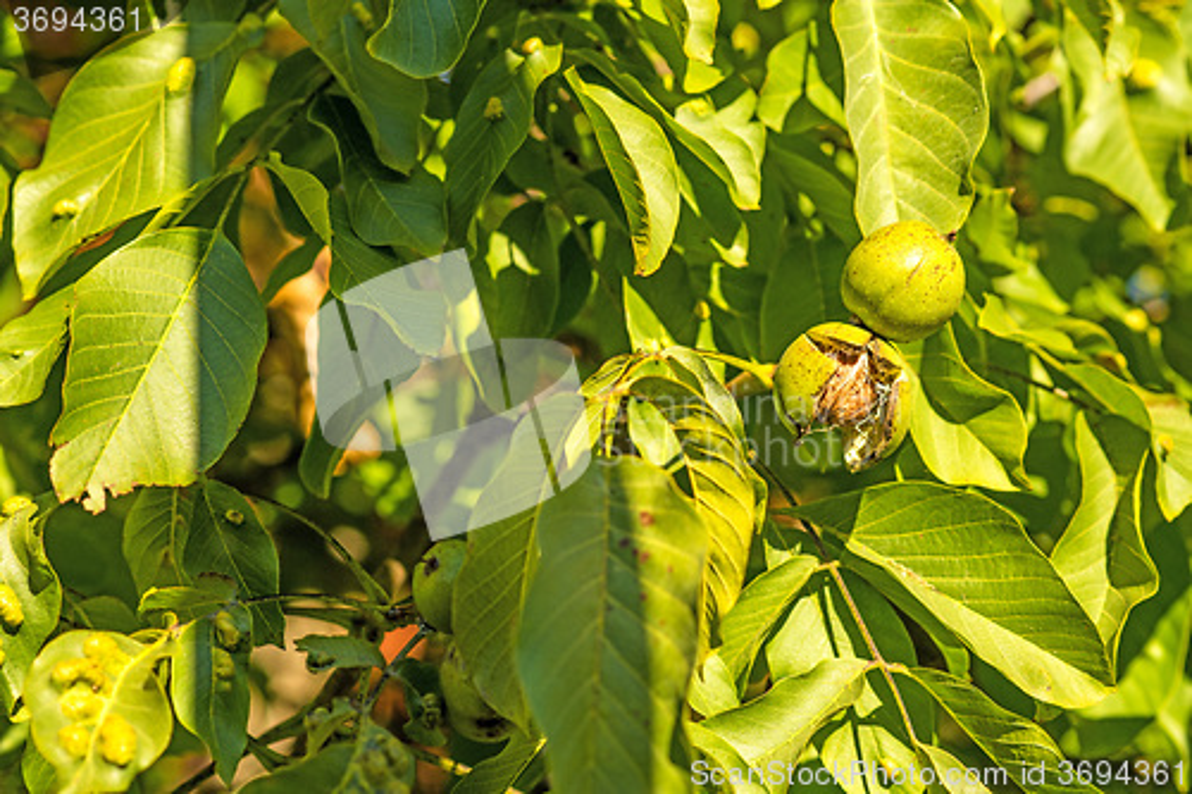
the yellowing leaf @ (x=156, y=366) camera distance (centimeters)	49.3
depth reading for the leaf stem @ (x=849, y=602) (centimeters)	53.4
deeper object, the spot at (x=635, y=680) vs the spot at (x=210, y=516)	spot at (x=210, y=516)
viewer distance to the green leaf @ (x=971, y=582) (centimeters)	51.0
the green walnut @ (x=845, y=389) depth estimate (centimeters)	49.6
